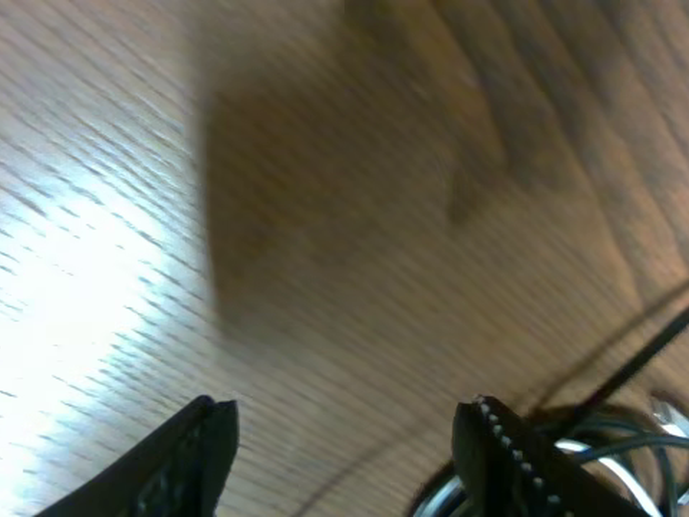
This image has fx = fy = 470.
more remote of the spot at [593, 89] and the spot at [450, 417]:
the spot at [450, 417]
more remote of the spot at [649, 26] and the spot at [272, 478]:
the spot at [272, 478]
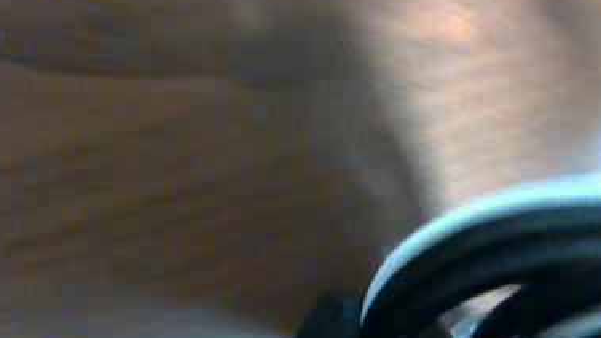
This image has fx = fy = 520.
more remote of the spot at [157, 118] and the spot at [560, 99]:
the spot at [560, 99]
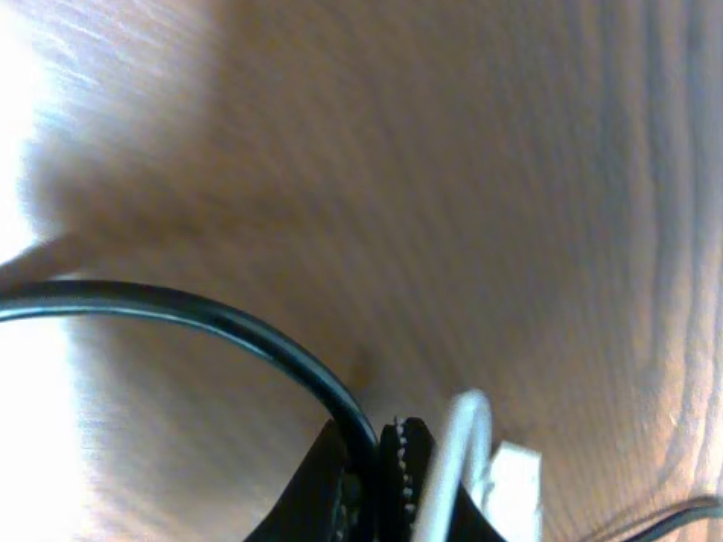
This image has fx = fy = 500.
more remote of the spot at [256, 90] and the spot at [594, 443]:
the spot at [594, 443]
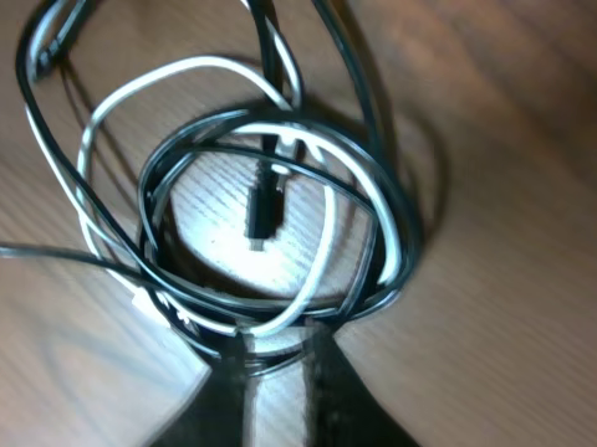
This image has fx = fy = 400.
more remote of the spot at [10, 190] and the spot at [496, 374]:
the spot at [10, 190]
